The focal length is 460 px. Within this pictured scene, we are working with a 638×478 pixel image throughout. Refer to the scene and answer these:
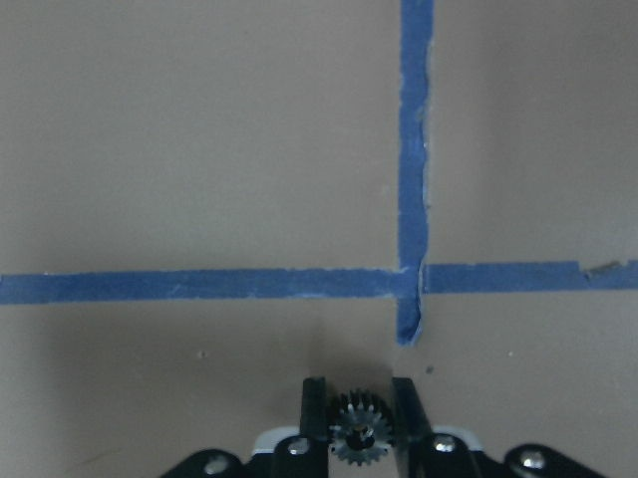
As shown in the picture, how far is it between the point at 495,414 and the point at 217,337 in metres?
0.100

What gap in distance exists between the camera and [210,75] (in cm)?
14.2

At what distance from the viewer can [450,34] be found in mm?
140

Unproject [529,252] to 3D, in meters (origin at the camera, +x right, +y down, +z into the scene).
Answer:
(0.068, 0.004, 0.151)

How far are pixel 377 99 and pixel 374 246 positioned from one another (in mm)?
46

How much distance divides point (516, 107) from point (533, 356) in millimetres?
83

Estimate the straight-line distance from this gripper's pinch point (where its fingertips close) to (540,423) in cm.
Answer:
6.4

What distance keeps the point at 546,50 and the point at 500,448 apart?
133 millimetres

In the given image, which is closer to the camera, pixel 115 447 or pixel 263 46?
pixel 263 46

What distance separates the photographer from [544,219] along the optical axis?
150 millimetres

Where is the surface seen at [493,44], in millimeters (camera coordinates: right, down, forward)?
(53, -60, 141)

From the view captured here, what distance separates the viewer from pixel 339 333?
0.156 meters

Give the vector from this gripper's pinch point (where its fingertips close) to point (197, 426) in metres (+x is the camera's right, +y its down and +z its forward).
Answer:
(-0.056, 0.007, 0.001)

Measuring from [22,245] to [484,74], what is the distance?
0.157 meters

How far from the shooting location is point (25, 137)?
0.477ft

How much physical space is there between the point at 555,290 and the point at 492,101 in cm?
6.5

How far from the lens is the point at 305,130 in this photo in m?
0.145

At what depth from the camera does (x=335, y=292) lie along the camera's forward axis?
15.3 cm

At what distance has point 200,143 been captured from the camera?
0.146m

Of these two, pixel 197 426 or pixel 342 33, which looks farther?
pixel 197 426

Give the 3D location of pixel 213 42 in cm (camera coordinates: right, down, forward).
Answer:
(-3.3, -6.1, 14.1)

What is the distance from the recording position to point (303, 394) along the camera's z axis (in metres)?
0.145

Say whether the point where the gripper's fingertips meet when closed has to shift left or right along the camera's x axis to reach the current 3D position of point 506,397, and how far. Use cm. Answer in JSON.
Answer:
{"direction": "right", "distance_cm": 5.1}
